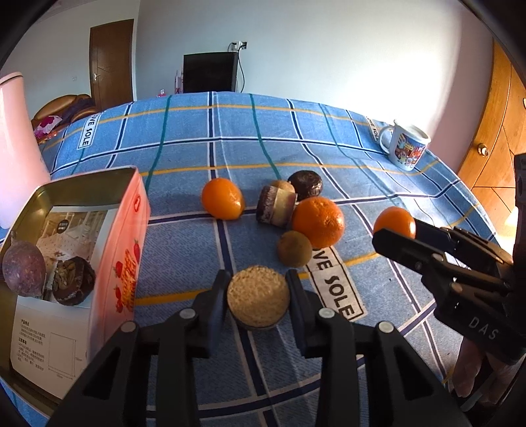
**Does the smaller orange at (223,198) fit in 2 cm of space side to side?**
no

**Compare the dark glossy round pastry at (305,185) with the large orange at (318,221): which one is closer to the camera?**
the large orange

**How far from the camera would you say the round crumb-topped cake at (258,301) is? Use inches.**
3.8 in

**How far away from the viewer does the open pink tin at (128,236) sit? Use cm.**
12.0 cm

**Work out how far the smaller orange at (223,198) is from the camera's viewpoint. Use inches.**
6.5 in

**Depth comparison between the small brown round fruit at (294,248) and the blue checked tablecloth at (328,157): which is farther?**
the blue checked tablecloth

